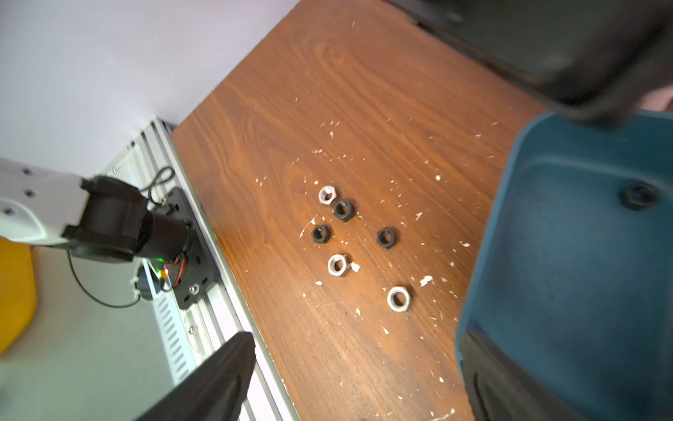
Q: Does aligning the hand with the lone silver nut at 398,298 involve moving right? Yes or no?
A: yes
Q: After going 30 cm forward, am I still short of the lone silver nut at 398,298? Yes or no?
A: no
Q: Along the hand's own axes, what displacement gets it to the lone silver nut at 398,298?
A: 4.9 cm to the right / 10.6 cm down / 13.1 cm forward
